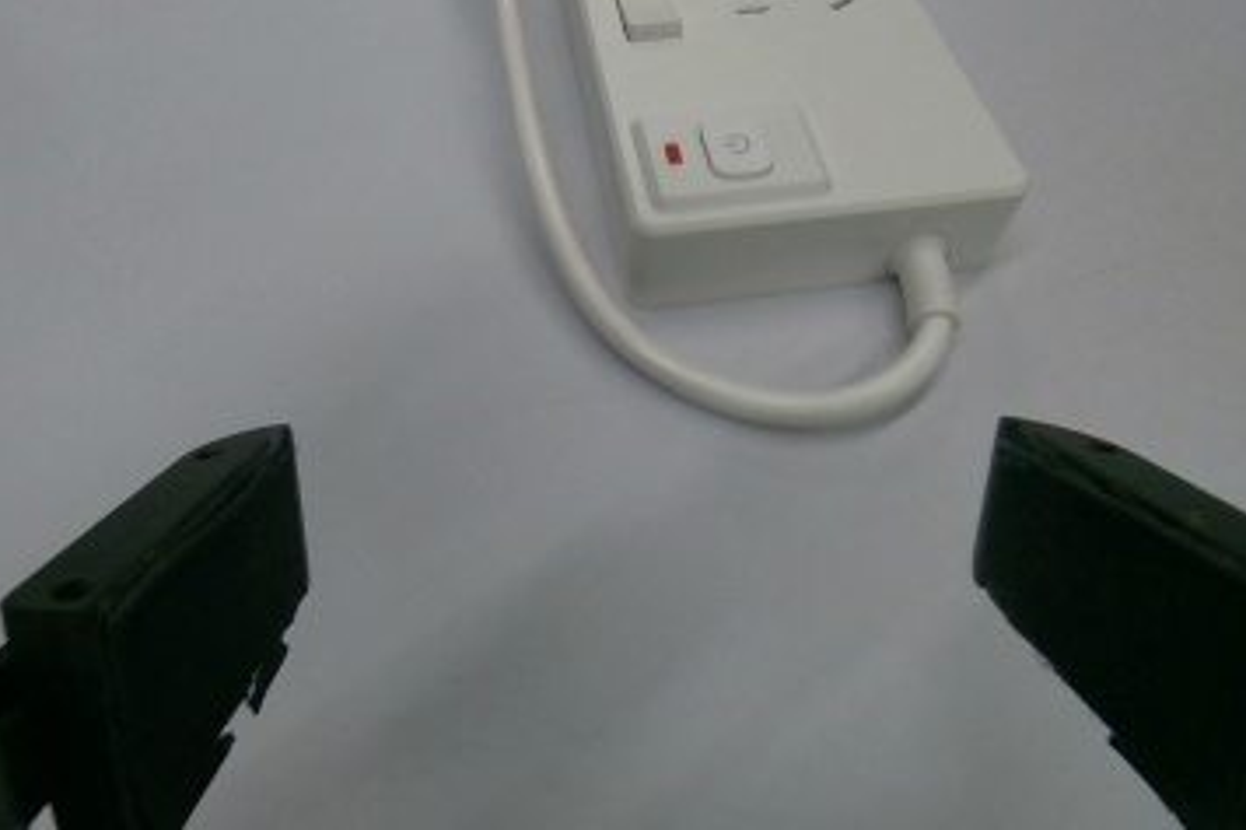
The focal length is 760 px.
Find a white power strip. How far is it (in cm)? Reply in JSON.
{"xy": [813, 169], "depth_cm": 15.9}
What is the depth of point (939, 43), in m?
0.18
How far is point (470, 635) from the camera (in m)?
0.14
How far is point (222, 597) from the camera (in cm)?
7.4
